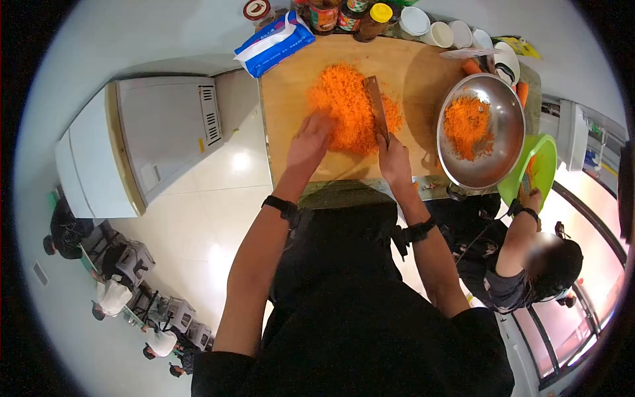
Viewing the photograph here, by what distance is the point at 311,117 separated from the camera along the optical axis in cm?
44.7

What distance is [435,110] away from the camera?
0.497 m

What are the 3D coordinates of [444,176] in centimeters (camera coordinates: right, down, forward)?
(41.1, -5.6, 60.6)

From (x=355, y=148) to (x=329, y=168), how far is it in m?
0.096

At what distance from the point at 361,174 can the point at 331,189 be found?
0.333ft

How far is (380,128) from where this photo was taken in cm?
47.0

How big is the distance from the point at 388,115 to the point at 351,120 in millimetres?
104

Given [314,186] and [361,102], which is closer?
[361,102]

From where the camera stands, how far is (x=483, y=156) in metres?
0.536

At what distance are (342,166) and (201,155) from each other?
80.0cm

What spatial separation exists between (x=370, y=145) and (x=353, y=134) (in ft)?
0.191

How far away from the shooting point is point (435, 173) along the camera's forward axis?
1.959ft

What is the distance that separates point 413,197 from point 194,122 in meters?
1.058

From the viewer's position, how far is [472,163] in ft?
1.817

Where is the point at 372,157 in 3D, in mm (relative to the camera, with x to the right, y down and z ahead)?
(135, -101, 555)

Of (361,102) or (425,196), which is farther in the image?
(425,196)

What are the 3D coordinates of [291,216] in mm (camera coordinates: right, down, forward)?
(-63, 44, 391)

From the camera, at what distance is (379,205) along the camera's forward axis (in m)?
0.624

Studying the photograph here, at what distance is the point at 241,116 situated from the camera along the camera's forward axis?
1.190 m

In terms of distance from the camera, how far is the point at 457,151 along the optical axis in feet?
1.810
